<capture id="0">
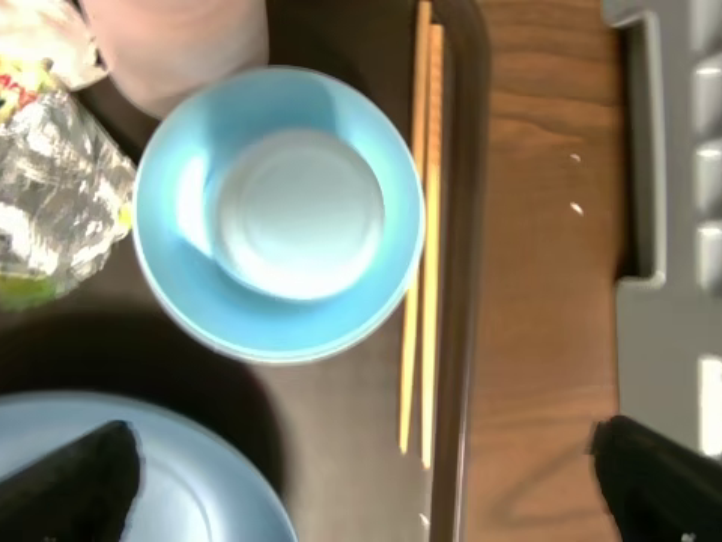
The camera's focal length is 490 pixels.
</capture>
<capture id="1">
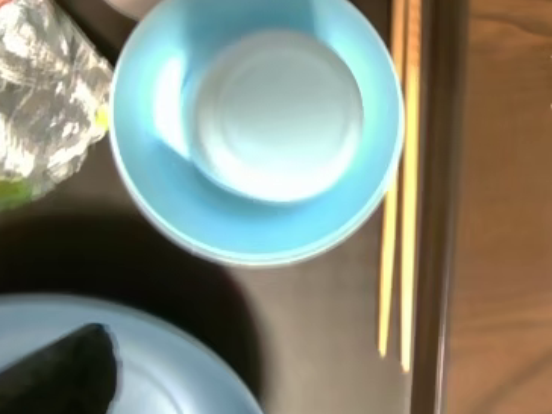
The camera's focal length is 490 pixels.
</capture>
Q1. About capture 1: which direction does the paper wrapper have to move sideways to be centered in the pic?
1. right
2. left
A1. 1. right

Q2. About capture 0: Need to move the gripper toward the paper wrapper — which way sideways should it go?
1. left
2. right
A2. 1. left

